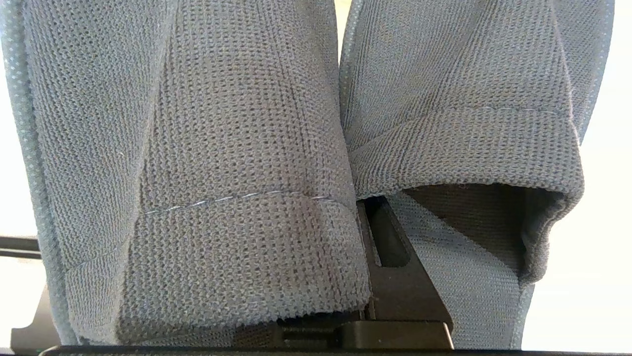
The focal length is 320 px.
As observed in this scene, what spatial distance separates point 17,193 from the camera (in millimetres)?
520
